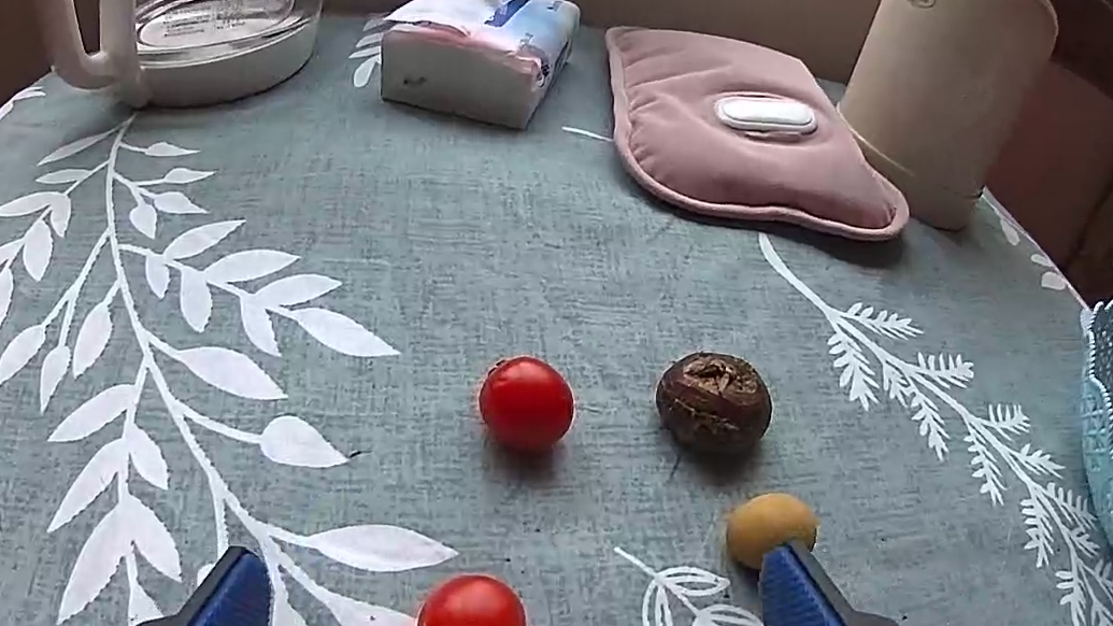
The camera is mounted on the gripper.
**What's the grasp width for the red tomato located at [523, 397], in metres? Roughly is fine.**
About 0.03m

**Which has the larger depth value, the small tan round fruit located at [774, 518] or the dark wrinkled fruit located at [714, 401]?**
The dark wrinkled fruit

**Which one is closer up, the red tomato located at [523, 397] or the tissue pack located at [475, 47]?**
The red tomato

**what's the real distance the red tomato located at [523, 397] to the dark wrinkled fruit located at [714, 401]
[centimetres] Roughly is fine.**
About 6cm

